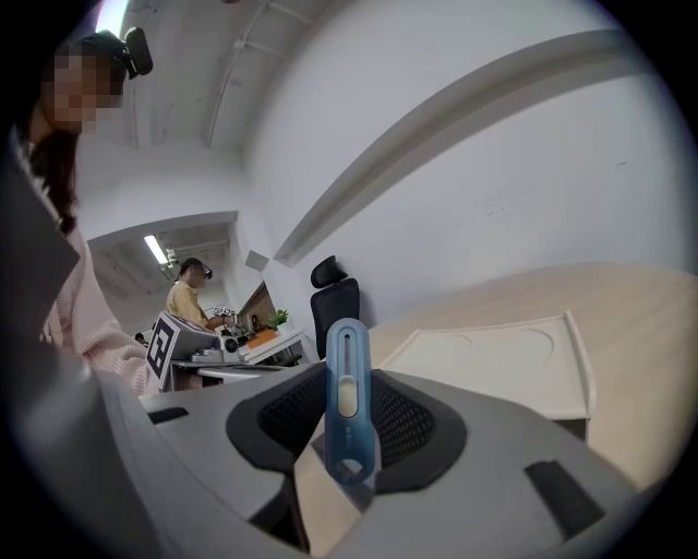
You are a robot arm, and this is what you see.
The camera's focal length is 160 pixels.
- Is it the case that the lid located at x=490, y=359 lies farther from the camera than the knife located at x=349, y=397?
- yes
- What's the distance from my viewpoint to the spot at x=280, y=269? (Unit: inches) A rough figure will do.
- 60 in
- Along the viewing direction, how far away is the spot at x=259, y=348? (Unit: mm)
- 1085 mm
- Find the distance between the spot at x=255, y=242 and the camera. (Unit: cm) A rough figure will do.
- 141 cm
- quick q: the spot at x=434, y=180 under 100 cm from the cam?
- yes
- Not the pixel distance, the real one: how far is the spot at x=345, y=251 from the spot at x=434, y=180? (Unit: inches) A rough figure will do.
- 26 in
